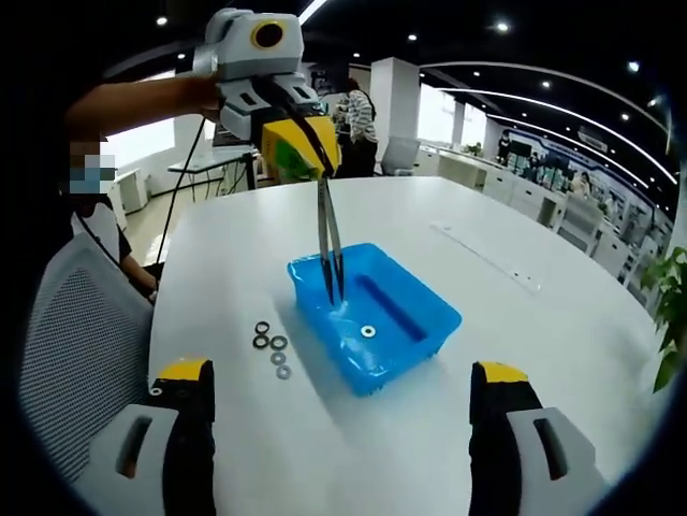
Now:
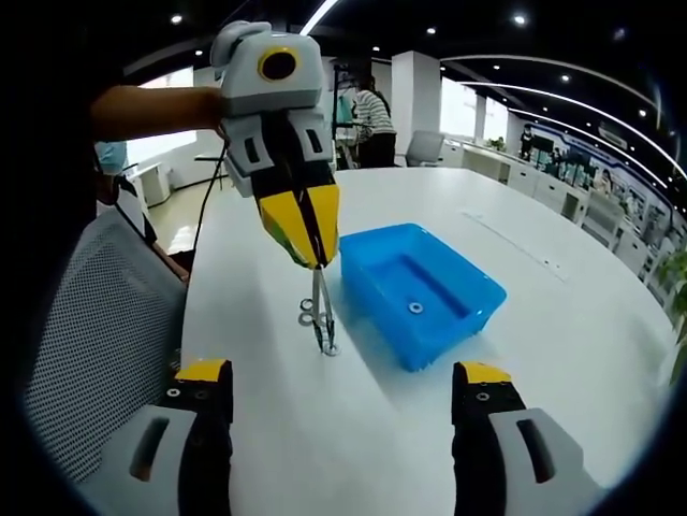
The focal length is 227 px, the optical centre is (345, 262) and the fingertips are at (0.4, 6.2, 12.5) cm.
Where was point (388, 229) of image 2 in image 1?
[344, 250]
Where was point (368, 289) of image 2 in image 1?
[320, 314]
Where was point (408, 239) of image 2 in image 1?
[365, 259]
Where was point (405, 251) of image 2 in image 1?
[362, 271]
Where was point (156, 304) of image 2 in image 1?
[124, 326]
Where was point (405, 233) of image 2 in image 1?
[362, 254]
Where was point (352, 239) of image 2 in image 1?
[306, 262]
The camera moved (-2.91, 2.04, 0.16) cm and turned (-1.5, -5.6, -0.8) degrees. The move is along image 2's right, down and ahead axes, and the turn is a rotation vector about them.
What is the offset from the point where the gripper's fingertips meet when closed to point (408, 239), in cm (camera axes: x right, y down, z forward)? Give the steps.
Same point in image 1: (365, 259)
Lens distortion: too large to triangulate
Estimated depth ≈ 30.9 cm
Right of the camera ≈ 8.8 cm
Down from the camera ≈ -3.3 cm
From the fingertips = (right, down, depth) − fingertips = (8.8, -3.3, 30.9) − (0.4, 6.2, 12.5) = (8.4, -9.5, 18.4) cm
Between the fingers? no
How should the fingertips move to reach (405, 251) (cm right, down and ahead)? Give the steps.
Same point in image 1: (362, 271)
Lens distortion: small
With the camera's turn undone = (362, 271) rotated by (1.5, 5.6, 0.8) degrees = (384, 266)
Disparity in x = 384 − 405 = -21 px
Pixels from centre = 384 − 345 = 39 px
Depth = (focal length × move right − pixels from centre × move ahead) ÷ disparity = (227 × (-2.91) − 39 × 0.16) ÷ (-21) = (-660.57 − 6.24) ÷ (-21) = -666.81 ÷ (-21) = 31.8 cm
Right of the camera ≈ 8.6 cm
Down from the camera ≈ -1.7 cm
From the fingertips = (right, down, depth) − fingertips = (8.6, -1.7, 31.8) − (0.4, 6.2, 12.5) = (8.2, -7.9, 19.3) cm
Between the fingers? no
